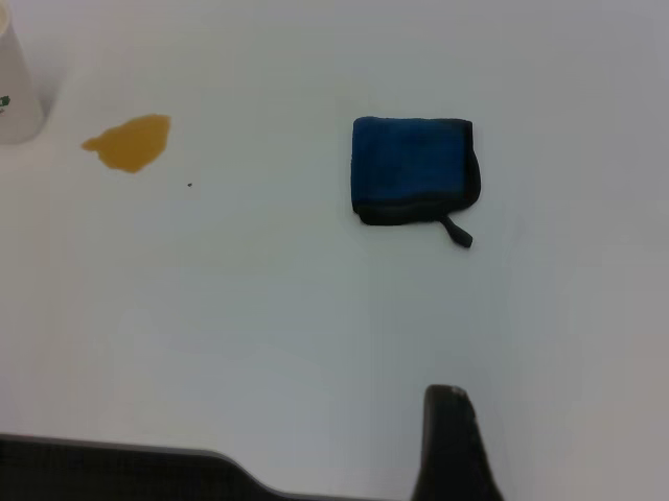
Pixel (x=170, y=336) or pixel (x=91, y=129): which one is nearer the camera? pixel (x=170, y=336)
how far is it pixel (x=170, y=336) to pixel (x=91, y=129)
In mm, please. 246
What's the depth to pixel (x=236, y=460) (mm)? 465
